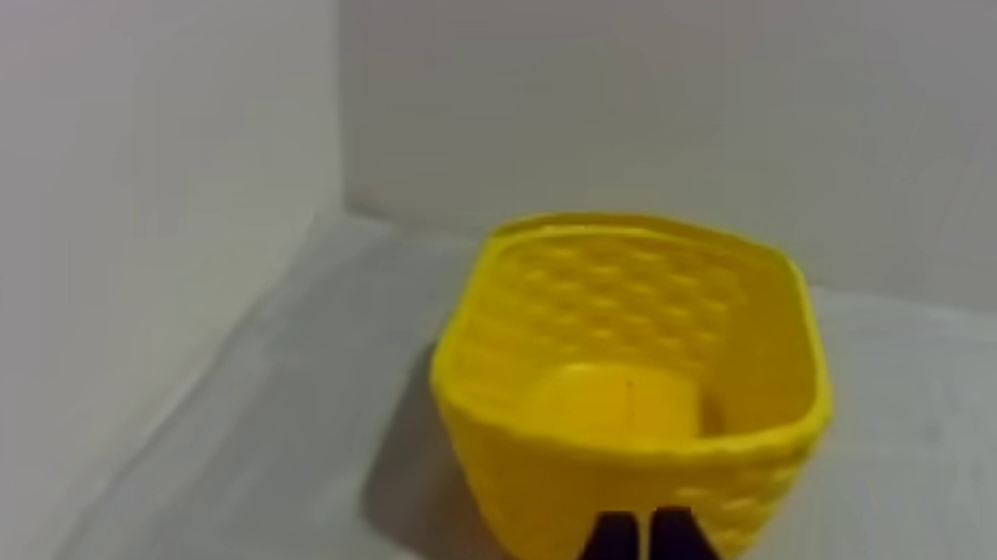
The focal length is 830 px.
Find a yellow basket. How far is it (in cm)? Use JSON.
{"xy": [630, 372], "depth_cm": 57.8}
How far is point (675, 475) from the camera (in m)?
0.352
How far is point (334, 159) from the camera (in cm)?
70.6
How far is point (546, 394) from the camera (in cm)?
55.3
